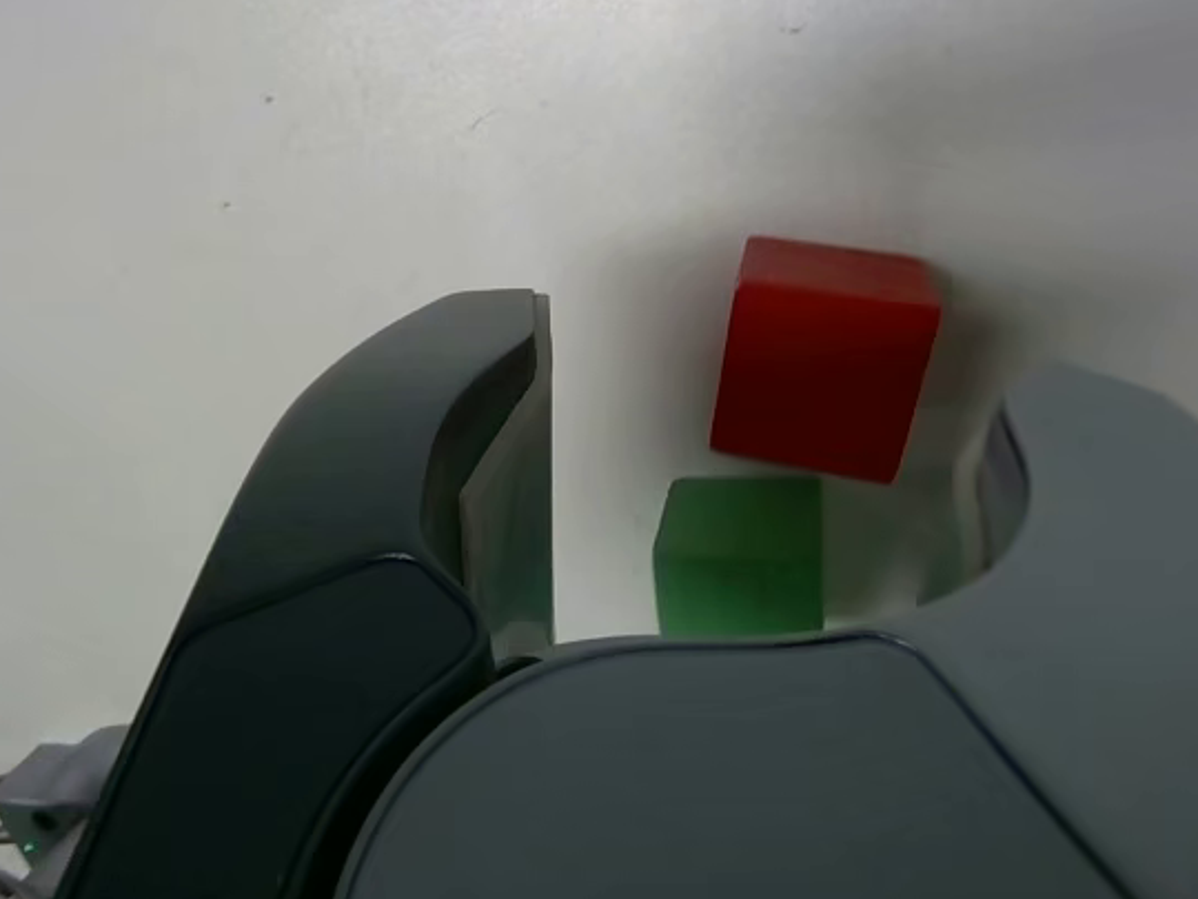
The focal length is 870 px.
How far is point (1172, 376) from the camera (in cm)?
19.4
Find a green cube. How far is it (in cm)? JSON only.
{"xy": [739, 540], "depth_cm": 20.2}
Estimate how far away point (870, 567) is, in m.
0.235
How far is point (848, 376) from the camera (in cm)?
17.5
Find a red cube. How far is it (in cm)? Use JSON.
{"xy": [833, 325], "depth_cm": 17.2}
